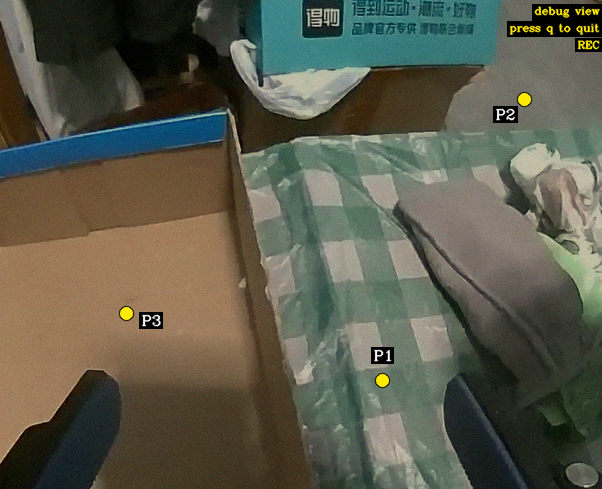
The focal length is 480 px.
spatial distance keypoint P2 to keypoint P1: 1.034 m
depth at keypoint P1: 0.322 m
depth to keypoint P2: 1.092 m
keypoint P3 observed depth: 0.344 m
